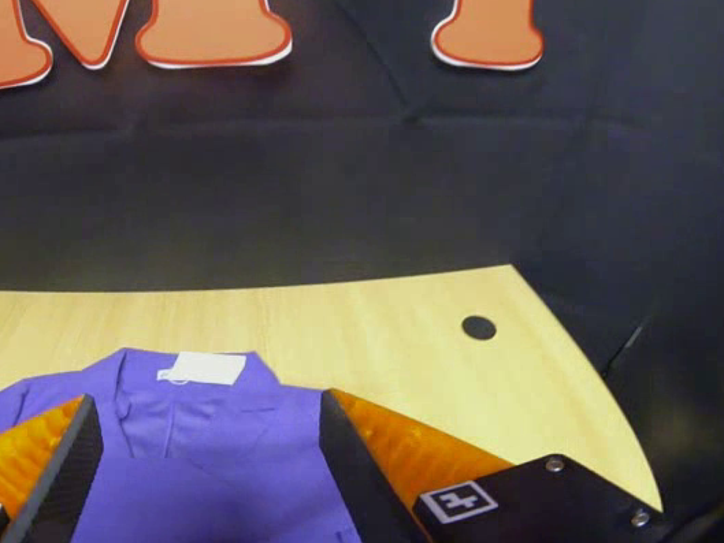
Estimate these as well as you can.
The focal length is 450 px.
What's the depth of the surface at <85, 138> in this frame, in m?
0.388 m
What's the depth of the surface at <493, 393> in this frame, in m?
0.526 m
What's the depth of the surface at <515, 289> in this frame, in m?
0.730 m
What's the depth of the surface at <260, 147> in this frame, in m?
0.460 m
